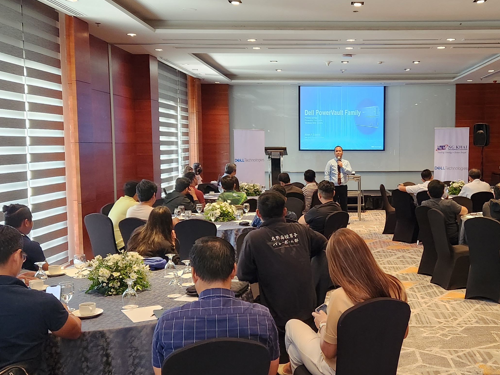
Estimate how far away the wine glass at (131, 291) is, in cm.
370.9
